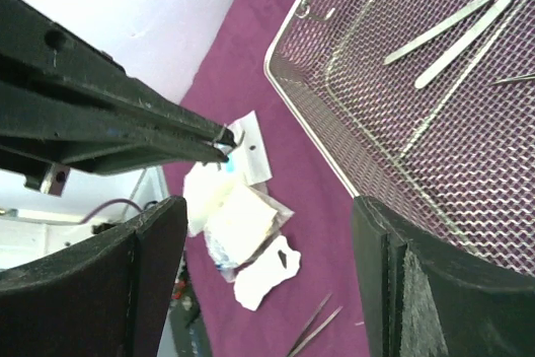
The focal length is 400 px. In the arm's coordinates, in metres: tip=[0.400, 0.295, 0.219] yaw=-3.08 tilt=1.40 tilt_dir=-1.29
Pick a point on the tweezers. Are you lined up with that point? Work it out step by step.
Tweezers: at (303, 340)
Going straight down, the gripper lands at: (497, 255)
Gap right in the picture ≈ -0.204 m
Gap up in the picture ≈ -0.054 m
Picture right, in the arm's axes = (cos(yaw), sin(yaw)) = (cos(-3.08), sin(-3.08)) = (-0.998, -0.062)
Picture up, in the arm's axes = (-sin(yaw), cos(yaw)) = (0.062, -0.998)
Move = gap right × picture right + gap up × picture up = -0.204 × (-0.998, -0.062) + (-0.054) × (0.062, -0.998) = (0.200, 0.067) m
Goal = tip + move = (0.400, 0.295) + (0.200, 0.067) = (0.600, 0.362) m
Distance to move = √(0.200² + 0.067²) = 0.211 m
Lined up (within 0.02 m)? 0.211 ≥ 0.02, so no
